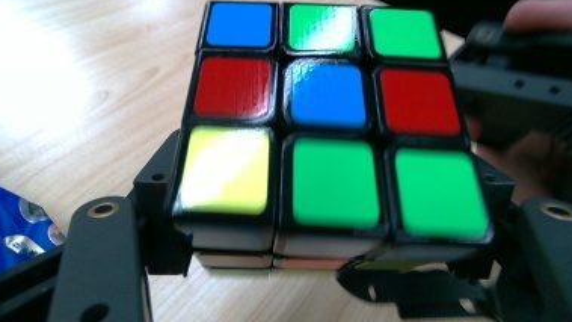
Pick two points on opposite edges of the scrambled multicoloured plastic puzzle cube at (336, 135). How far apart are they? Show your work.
Actual span ≈ 6.1 cm
Opposite edges: (181, 135), (467, 135)
Span in the image = 467 - 181 = 286 px
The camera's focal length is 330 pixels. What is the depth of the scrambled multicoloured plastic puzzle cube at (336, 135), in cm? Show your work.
Depth = focal length · actual span / span in the image = 330 · 6.1 / 286 = 7.0 cm
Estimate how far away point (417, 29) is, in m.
0.085
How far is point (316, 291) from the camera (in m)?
0.181
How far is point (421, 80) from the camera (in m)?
0.076
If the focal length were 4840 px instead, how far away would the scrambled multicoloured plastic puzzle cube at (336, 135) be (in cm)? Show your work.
Depth = focal length · actual span / span in the image = 4840 · 6.1 / 286 = 103.2 cm
